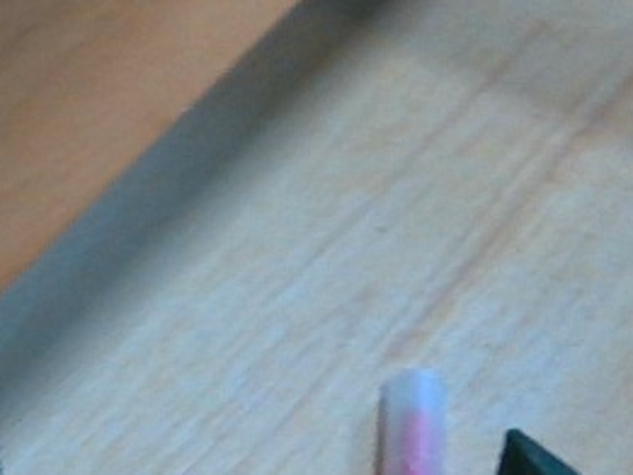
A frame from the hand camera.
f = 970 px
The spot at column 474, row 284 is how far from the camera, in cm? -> Around 29.7 centimeters
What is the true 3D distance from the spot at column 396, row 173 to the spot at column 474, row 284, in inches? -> Around 1.9 inches
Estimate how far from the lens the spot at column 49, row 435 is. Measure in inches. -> Around 10.4 inches
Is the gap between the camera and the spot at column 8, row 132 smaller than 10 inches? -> Yes
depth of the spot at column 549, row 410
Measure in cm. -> Around 27.4 centimeters
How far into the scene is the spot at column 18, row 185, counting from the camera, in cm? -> Around 14.1 centimeters
